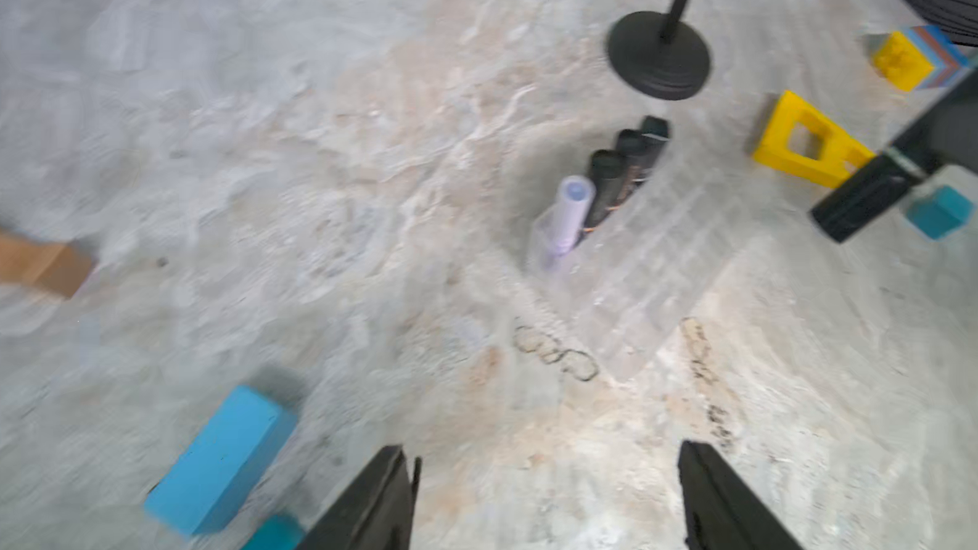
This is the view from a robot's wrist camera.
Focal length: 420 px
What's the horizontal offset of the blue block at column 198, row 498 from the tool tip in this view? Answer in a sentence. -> Taken left-right from the claw, the blue block at column 198, row 498 is located 16.2 centimeters to the left.
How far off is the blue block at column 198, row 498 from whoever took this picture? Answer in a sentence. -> Looking through the camera, the blue block at column 198, row 498 is about 19.3 centimeters away.
